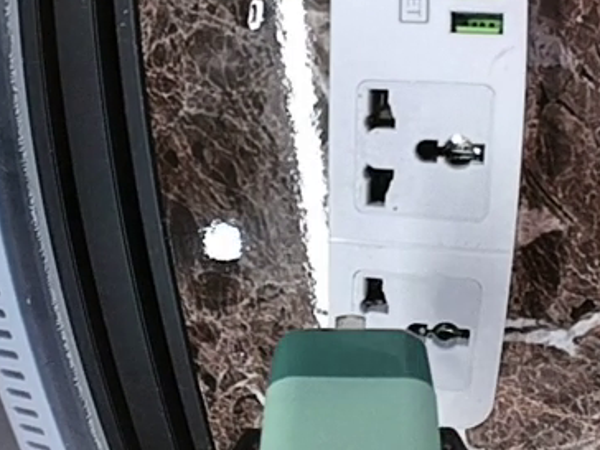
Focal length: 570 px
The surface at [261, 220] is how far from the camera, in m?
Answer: 0.188 meters
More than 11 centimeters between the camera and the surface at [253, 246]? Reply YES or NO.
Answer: YES
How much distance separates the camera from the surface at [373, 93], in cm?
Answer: 13.5 centimeters
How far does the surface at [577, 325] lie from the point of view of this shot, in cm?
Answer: 16.4 centimeters
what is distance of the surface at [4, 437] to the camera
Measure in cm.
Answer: 27.3 centimeters
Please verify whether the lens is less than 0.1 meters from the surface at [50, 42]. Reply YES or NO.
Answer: NO
